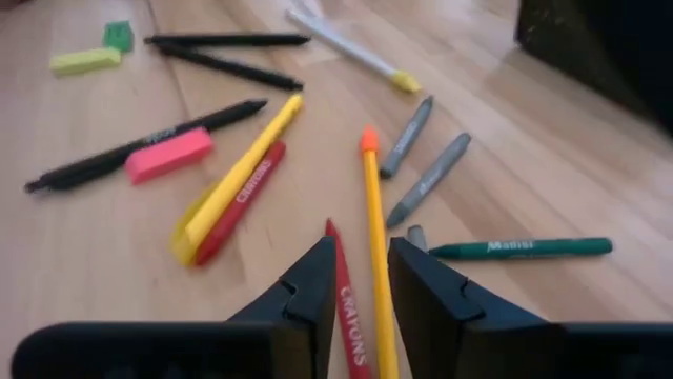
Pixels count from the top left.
The red crayon at (232, 215) is the target; the vertical direction the pink eraser at (179, 152) needs to travel in the image is down.
The pink eraser at (179, 152), as compared with the yellow pencil at (372, 195), is found further to the left in the image.
Since the black pen at (78, 173) won't move, the yellow pencil at (372, 195) must go to the left in the image to meet it.
The red crayon at (232, 215) reaches the yellow pencil at (372, 195) after moving, by the camera's directions, 0.07 metres to the right, 0.01 metres up and 0.01 metres forward.
